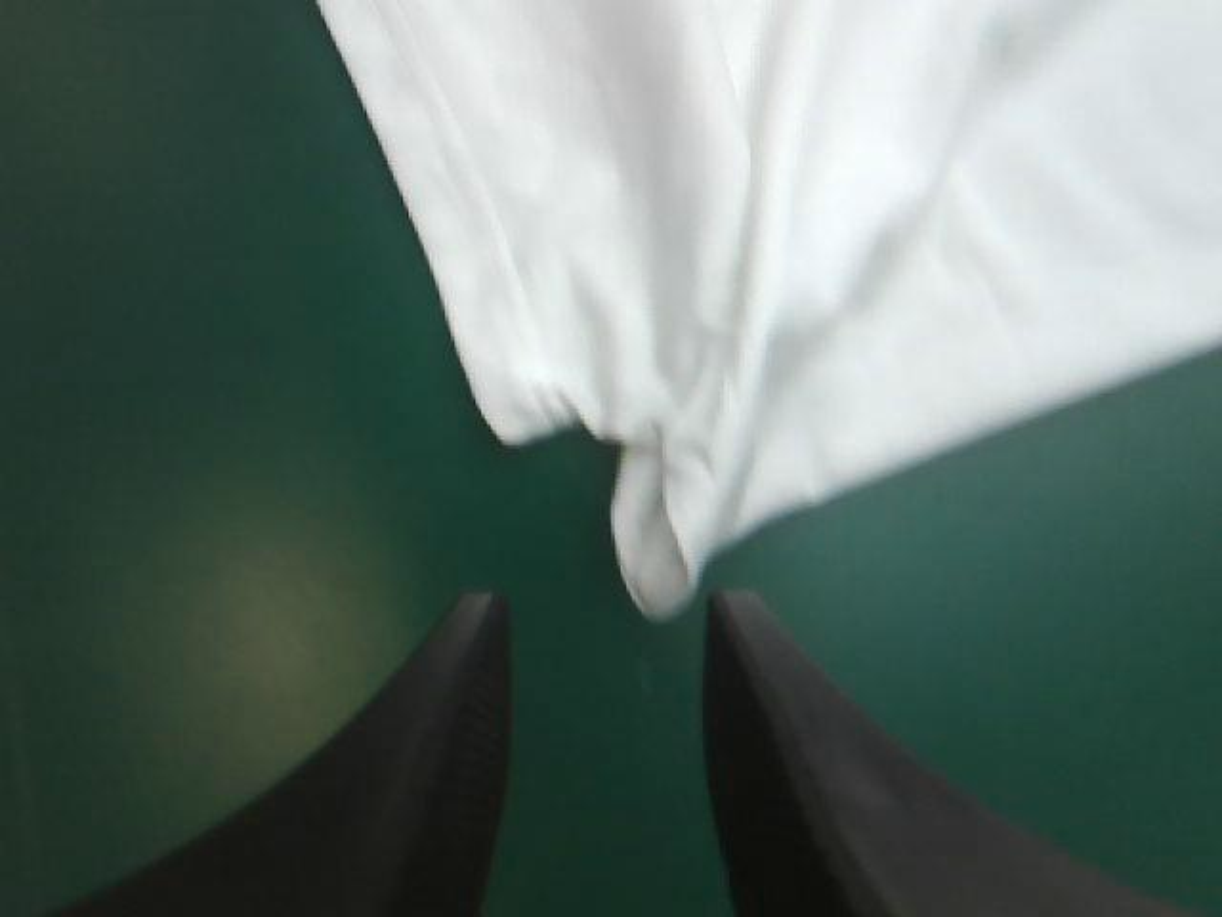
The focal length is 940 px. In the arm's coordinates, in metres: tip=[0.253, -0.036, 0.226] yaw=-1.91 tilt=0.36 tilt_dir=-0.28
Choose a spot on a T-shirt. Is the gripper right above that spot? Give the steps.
T-shirt: at (821, 249)
Spot straight below the gripper: (622, 522)
Error right in the picture ≈ 0.055 m
Error up in the picture ≈ 0.072 m
Picture right, in the arm's axes = (cos(yaw), sin(yaw)) = (cos(-1.91), sin(-1.91)) = (-0.333, -0.943)
Picture up, in the arm's axes = (-sin(yaw), cos(yaw)) = (0.943, -0.333)
Move = error right × picture right + error up × picture up = 0.055 × (-0.333, -0.943) + 0.072 × (0.943, -0.333) = (0.050, -0.076) m
Goal = tip + move = (0.253, -0.036) + (0.050, -0.076) = (0.303, -0.112) m
Distance to move = √(0.050² + (-0.076)²) = 0.091 m
Lined up (within 0.02 m)? 0.091 ≥ 0.02, so no
